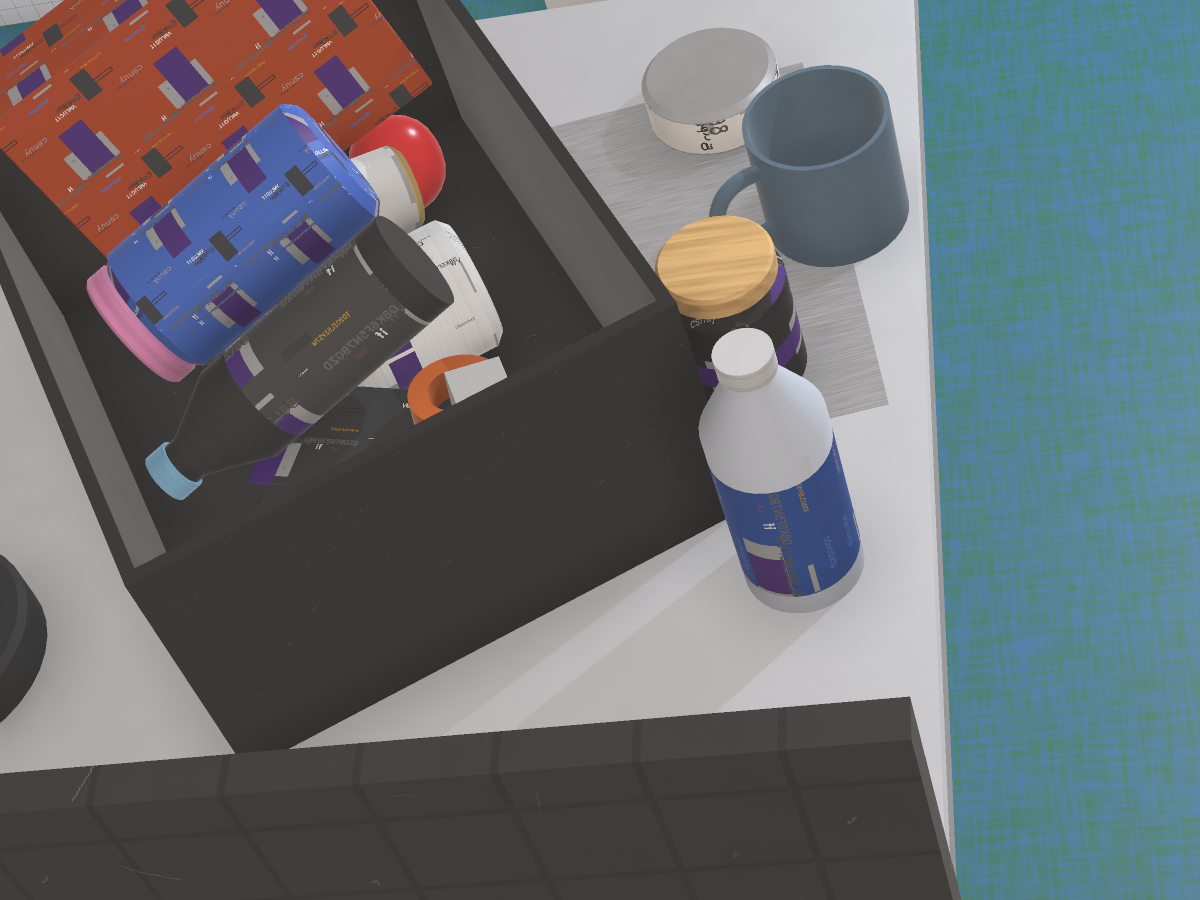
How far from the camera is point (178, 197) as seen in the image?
1.302 meters

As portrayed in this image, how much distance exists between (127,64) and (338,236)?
16.0cm

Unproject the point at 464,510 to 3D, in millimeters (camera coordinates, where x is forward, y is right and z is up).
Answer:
(1221, -68, -31)

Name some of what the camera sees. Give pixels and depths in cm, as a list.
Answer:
- mug (832,195): 136.6 cm

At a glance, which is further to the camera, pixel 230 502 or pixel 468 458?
pixel 230 502

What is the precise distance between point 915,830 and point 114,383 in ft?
2.243

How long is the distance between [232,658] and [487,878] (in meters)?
0.237

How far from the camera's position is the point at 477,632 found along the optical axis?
50.71 inches

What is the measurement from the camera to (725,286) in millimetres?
1289

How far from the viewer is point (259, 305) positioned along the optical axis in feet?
4.281

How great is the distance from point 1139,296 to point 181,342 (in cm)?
125.4

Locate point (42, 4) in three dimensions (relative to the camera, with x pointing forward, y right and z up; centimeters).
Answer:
(297.7, -68.7, 54.9)

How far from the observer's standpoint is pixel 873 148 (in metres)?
1.356

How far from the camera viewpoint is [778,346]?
4.338 ft

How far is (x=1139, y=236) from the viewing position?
7.717 feet

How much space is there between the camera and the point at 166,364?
1.304 m

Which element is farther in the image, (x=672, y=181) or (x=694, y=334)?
(x=672, y=181)
